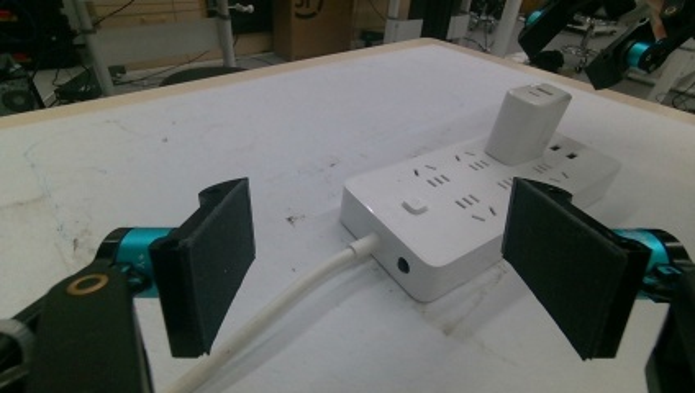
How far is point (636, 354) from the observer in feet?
0.590

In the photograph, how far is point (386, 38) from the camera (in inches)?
89.99

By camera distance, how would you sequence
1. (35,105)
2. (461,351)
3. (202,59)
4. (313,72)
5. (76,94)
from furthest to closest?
(202,59)
(76,94)
(35,105)
(313,72)
(461,351)

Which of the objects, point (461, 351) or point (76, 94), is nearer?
point (461, 351)

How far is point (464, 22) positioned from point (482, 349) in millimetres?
2684

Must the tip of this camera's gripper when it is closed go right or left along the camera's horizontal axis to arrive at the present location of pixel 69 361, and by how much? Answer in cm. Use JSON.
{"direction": "left", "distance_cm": 4.5}

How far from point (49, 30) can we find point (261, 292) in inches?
104.59

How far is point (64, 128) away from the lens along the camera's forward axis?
316 mm

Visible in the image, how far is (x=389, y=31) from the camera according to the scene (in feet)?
7.353

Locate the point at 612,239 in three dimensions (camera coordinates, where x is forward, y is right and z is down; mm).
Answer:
(68, 51, 8)

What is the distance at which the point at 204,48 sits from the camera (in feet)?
5.692

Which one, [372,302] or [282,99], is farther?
[282,99]

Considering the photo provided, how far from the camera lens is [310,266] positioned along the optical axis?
0.210 m

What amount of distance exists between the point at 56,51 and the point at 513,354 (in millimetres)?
2772

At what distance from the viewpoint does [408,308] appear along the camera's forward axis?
7.52 inches

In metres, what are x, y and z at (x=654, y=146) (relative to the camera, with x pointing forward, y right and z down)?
(0.379, 0.329, -0.054)

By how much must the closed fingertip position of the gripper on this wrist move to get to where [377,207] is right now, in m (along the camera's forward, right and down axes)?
(0.096, 0.008, -0.001)

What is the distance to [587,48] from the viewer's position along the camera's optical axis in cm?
306.1

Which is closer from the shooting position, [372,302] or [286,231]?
[372,302]

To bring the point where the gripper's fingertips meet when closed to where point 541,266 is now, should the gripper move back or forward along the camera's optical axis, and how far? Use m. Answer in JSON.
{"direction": "back", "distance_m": 0.024}

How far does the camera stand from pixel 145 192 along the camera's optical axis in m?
0.252

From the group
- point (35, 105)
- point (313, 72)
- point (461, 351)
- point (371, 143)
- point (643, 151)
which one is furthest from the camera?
point (35, 105)

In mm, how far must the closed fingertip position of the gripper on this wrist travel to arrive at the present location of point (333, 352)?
88

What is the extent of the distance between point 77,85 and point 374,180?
2.171m

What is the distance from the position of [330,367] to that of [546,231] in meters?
0.118

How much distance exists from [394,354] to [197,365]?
9.0 cm

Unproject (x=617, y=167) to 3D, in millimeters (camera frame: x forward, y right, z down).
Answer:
(272, 207, -22)
